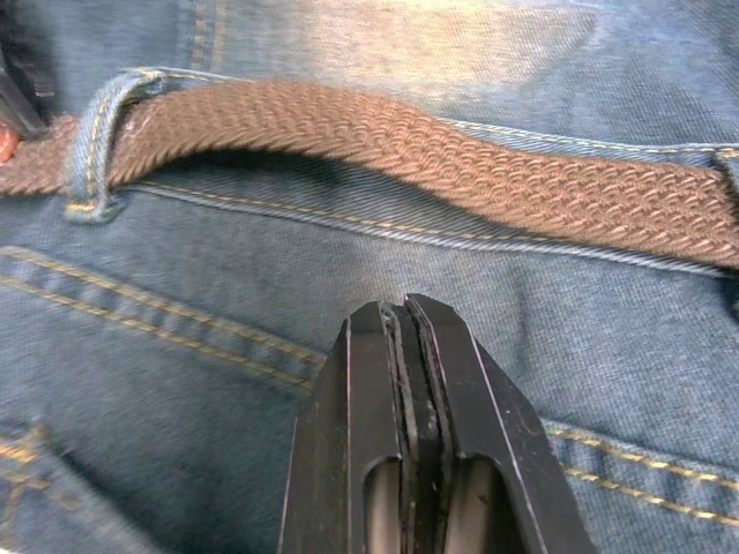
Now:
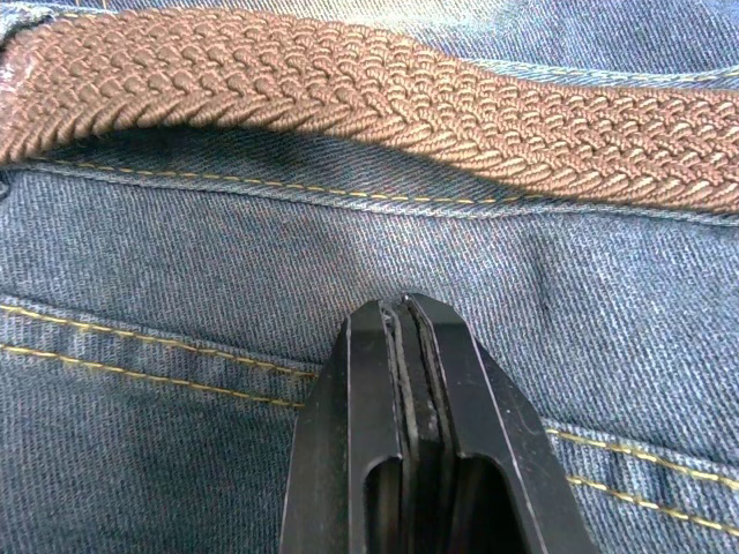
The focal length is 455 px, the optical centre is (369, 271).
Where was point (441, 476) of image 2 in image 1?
on the gripper
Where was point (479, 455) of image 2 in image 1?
on the gripper
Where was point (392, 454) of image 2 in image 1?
on the gripper
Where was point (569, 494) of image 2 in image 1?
on the gripper
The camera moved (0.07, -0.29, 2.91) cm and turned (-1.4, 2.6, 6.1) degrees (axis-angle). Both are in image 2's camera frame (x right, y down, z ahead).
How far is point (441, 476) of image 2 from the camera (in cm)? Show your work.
In image 1: it moves with the camera, so can't triangulate
Depth by eye ≈ 6.0 cm
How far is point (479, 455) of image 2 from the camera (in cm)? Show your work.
In image 1: it moves with the camera, so can't triangulate
Depth by eye ≈ 5.7 cm
